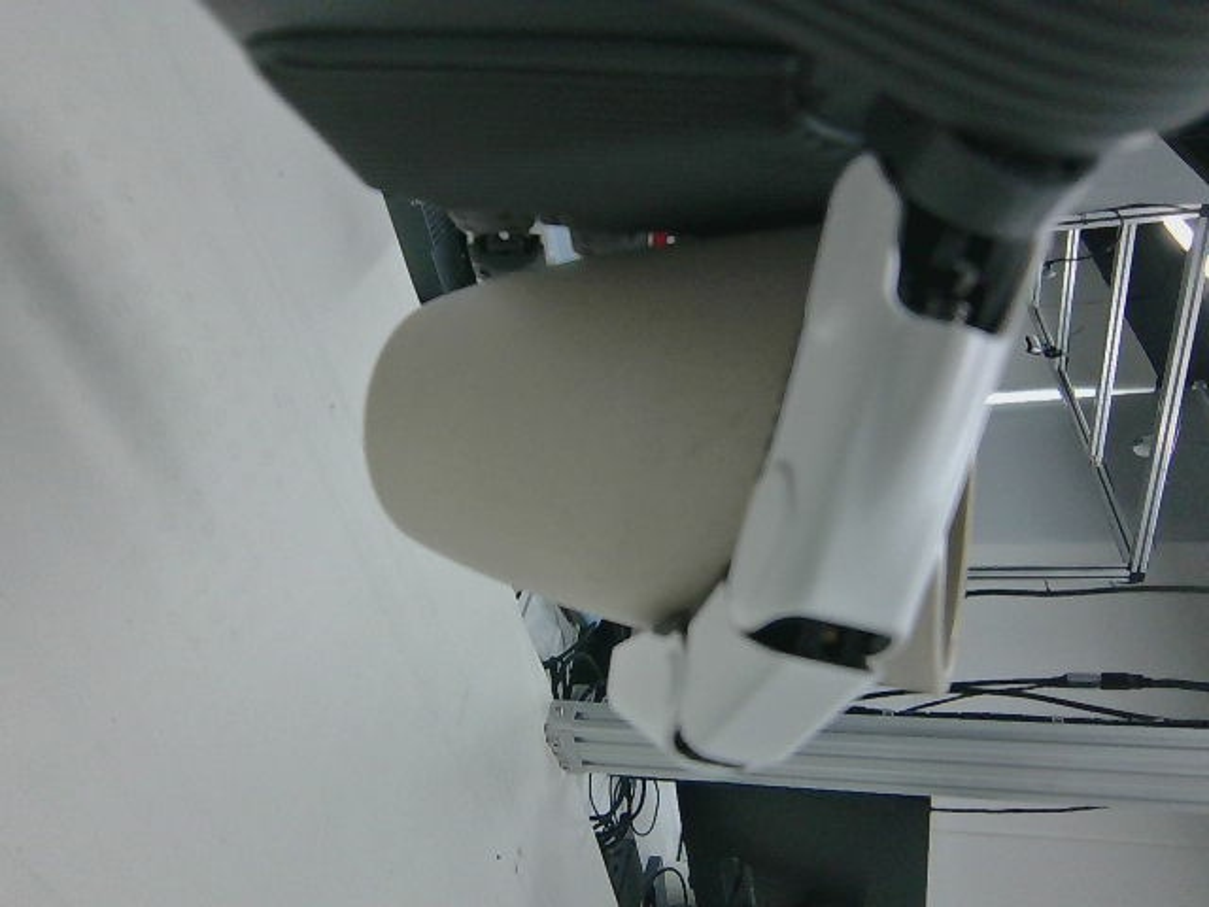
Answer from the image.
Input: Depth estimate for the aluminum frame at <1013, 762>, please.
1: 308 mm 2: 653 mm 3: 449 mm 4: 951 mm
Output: 2
